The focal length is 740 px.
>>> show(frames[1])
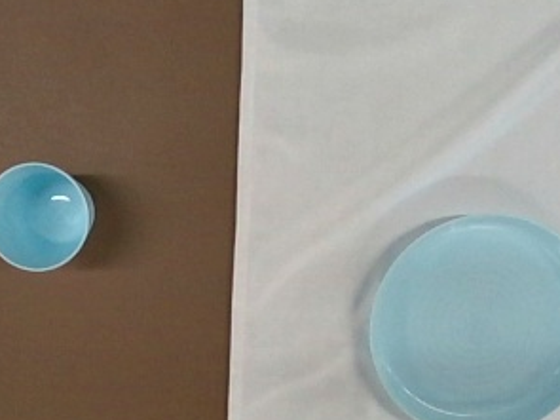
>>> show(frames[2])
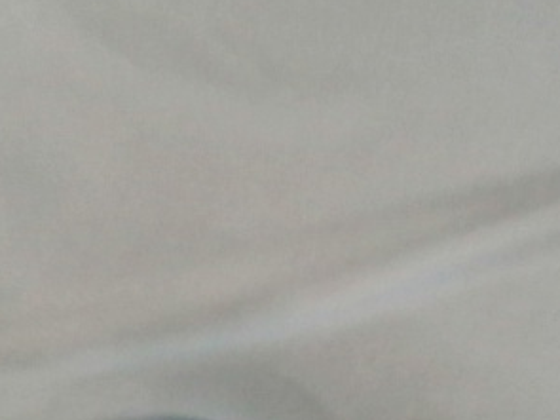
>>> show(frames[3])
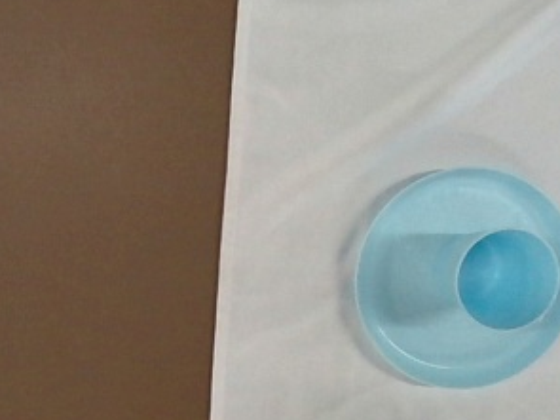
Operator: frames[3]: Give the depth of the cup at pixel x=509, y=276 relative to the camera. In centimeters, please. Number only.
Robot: 59.5
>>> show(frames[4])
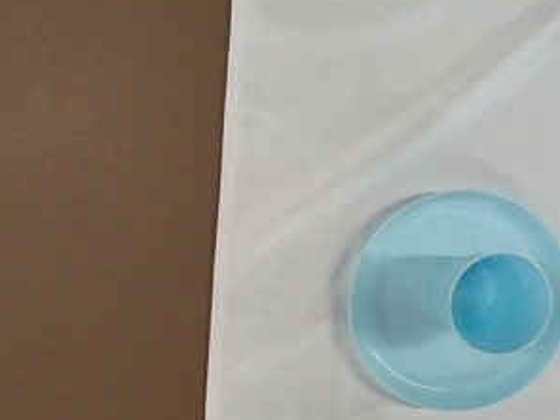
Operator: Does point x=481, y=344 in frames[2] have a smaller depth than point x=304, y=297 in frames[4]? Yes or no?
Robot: Yes
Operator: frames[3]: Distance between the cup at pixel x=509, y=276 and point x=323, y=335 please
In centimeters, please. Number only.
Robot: 15.6
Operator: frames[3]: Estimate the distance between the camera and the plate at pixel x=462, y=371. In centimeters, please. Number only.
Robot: 63.8
